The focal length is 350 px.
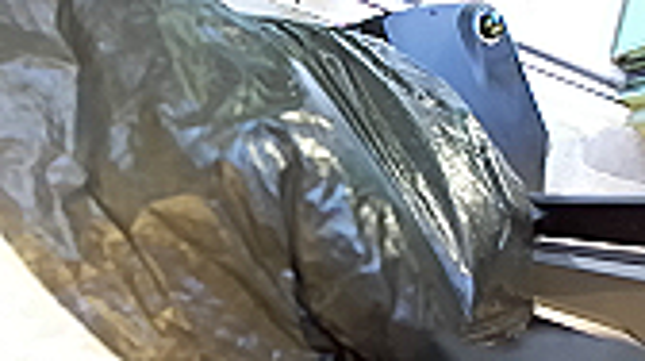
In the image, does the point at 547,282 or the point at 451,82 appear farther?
the point at 451,82

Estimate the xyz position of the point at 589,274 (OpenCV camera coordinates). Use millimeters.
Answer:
(149, 53, 195)

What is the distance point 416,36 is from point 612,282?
1.477ft

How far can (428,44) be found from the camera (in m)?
0.54

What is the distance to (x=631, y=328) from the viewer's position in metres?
0.20

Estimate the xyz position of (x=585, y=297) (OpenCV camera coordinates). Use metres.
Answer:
(0.151, 0.067, 0.200)

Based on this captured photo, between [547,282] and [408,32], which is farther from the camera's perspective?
[408,32]

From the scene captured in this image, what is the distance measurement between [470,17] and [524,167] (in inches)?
10.21

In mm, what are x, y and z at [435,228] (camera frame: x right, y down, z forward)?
(44, 18, 134)

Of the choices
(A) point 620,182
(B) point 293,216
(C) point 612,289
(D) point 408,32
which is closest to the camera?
(B) point 293,216

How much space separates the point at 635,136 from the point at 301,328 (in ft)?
4.32

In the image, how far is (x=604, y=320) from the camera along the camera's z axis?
200mm

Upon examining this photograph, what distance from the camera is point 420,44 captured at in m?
0.54

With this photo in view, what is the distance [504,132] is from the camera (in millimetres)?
570

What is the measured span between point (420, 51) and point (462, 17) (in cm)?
9.7

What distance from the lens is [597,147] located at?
3.263 ft

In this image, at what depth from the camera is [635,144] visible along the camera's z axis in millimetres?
1034

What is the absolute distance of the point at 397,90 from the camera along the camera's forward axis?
17.4 cm

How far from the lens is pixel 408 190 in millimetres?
140

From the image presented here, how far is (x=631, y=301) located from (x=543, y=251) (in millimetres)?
46

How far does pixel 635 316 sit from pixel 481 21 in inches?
19.90

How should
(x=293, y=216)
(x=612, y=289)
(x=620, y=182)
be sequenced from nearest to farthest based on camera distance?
(x=293, y=216) → (x=612, y=289) → (x=620, y=182)

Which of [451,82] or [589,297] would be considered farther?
[451,82]
